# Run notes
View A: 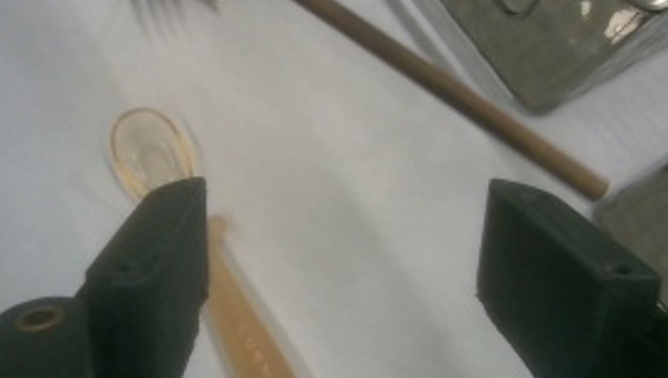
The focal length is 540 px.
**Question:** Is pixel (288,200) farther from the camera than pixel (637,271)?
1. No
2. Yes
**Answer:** 2.

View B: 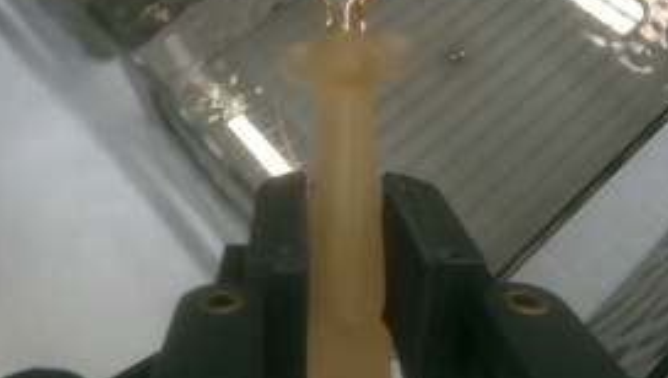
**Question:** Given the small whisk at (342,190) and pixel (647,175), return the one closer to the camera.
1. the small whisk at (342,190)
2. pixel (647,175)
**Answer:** 1.

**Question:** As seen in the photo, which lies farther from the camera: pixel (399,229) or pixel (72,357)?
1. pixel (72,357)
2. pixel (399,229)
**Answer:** 1.

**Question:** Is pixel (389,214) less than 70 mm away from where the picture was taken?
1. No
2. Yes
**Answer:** 1.

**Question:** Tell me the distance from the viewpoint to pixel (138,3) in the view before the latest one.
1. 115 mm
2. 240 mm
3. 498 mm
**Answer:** 2.

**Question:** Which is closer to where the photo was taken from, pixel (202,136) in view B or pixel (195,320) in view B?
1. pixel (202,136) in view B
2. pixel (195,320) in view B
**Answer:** 2.

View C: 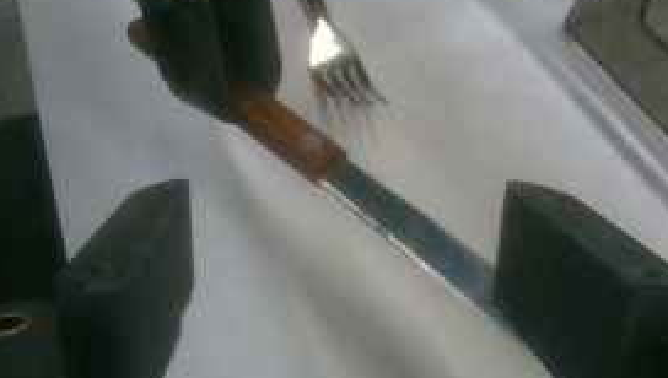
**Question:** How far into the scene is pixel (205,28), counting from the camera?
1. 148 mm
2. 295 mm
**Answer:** 1.

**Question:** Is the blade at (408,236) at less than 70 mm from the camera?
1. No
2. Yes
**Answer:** 1.

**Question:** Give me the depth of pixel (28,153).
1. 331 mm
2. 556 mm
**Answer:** 1.

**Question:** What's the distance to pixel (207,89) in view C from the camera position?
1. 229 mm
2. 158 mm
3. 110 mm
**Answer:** 2.

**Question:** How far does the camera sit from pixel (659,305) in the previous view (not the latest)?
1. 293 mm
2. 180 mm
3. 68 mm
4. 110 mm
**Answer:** 2.

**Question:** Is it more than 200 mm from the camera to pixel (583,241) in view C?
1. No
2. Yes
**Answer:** 1.

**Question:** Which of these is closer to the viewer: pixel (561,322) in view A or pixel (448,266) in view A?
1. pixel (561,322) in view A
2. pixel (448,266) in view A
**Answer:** 1.

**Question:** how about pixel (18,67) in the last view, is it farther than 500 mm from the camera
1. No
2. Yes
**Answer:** 2.

